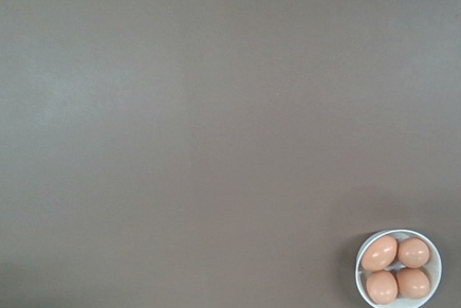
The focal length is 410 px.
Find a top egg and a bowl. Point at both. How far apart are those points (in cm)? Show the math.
Top egg: at (380, 252), depth ≈ 55.1 cm
Bowl: at (401, 305), depth ≈ 56.3 cm
Difference in the image plane ≈ 8.2 cm
Depth difference = 56.3 - 55.1 = 1.2 cm
Total distance = √(difference in the image plane² + depth difference²) = √(8.2² + 1.2²) = 8.3 cm
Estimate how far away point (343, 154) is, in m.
0.57
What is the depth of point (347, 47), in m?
0.55
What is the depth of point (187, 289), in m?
0.59
